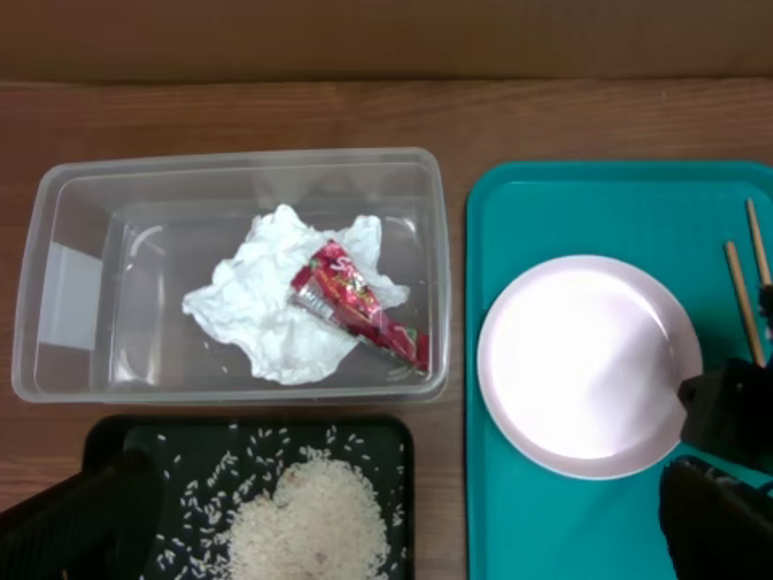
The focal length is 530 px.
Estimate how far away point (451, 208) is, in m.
0.497
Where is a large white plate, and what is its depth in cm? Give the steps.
Position in the image: (590, 353)
Edges: (553, 469), (619, 263)
Apparent size = √((619 - 553)² + (469 - 263)²) = 216 px
Actual size ≈ 19.0 cm
Depth = focal length × actual size / apparent size = 530 × 19.0 / 216 = 46.6 cm
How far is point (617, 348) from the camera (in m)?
0.458
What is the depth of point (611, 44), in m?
0.477
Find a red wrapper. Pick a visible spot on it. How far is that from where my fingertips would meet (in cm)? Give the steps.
Where the fingertips would meet: pixel (408, 476), depth ≈ 9.5 cm
Red wrapper: pixel (335, 295), depth ≈ 42.7 cm
Ahead = object depth - fingertip depth = 42.7 - 9.5 = 33.2 cm
Right of the fingertips ≈ -6.3 cm
Down from the fingertips ≈ -3.0 cm
Total distance = √(ahead² + right² + down²) = √(33.2² + (-6.3)² + (-3.0)²) = 33.9 cm
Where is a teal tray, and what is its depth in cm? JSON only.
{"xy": [649, 215], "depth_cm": 48.7}
